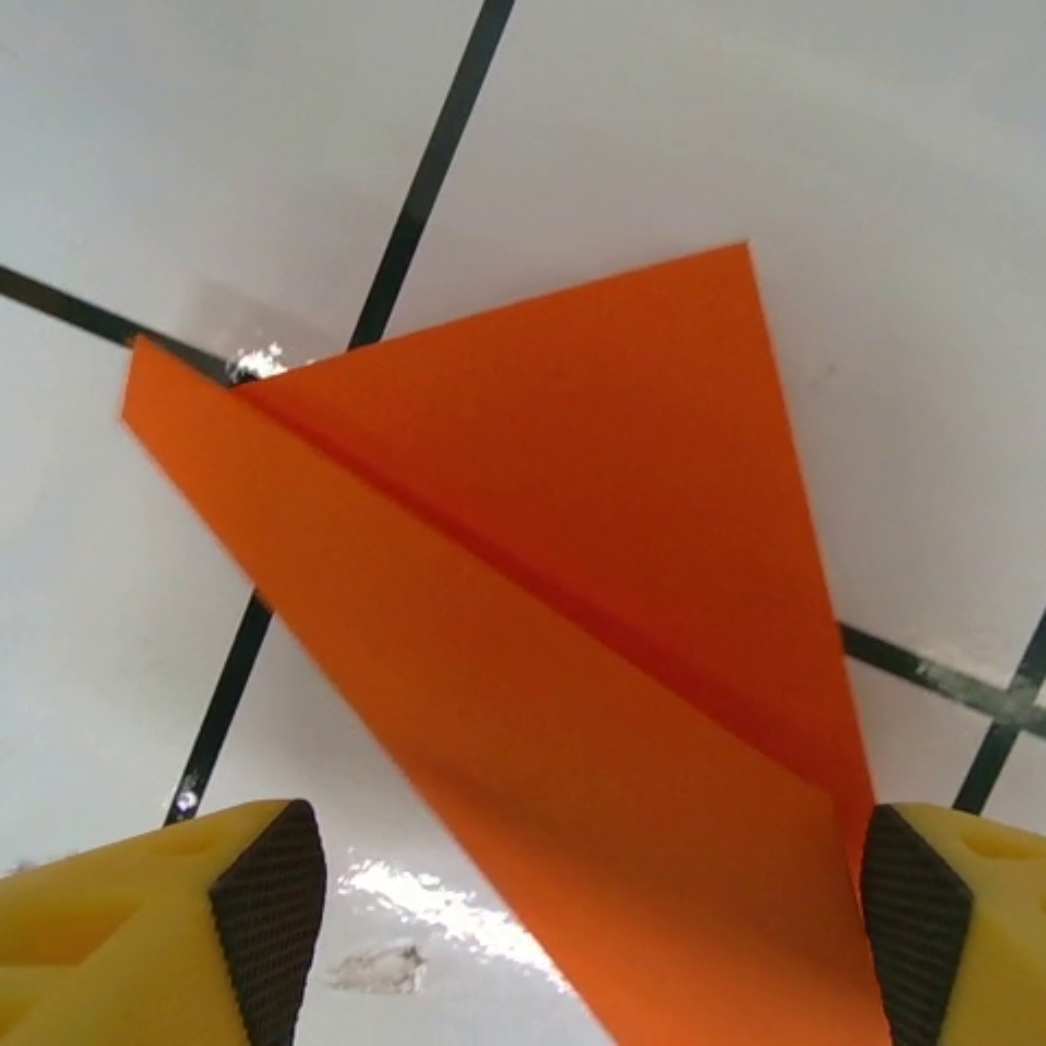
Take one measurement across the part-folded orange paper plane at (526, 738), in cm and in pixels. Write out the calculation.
Actual span ~ 9.1 cm
Endpoints: (440, 327), (580, 993)
Span in the image = sqrt((580 - 440)**2 + (993 - 327)**2) = 681 px
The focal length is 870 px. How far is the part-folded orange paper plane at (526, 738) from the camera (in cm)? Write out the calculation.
Distance = focal length * actual span / span in the image = 870 * 9.1 / 681 = 11.6 cm
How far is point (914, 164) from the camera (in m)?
0.111
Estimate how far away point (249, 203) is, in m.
0.117
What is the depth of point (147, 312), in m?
0.119
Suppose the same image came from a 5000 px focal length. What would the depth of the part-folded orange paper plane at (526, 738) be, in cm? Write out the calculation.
Distance = focal length * actual span / span in the image = 5000 * 9.1 / 681 = 66.8 cm
